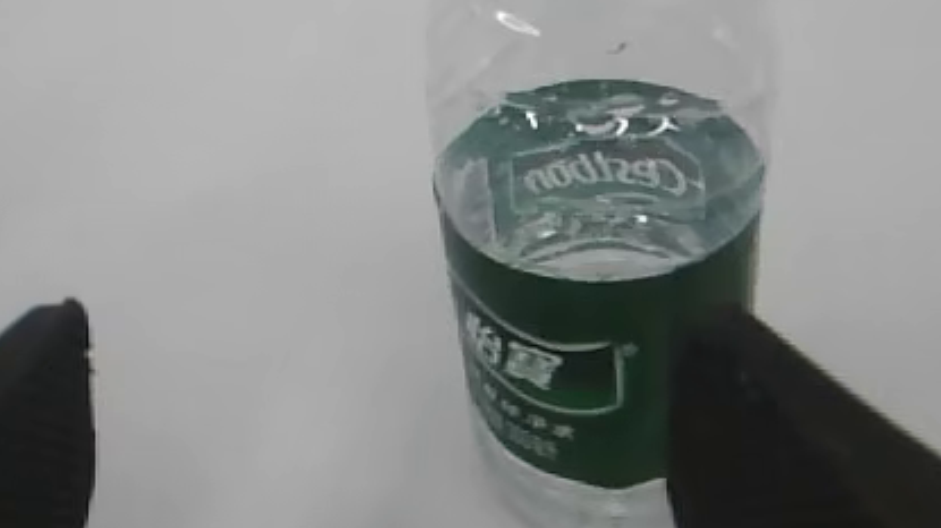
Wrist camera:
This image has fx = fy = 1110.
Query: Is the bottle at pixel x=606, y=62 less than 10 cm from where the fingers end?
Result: yes
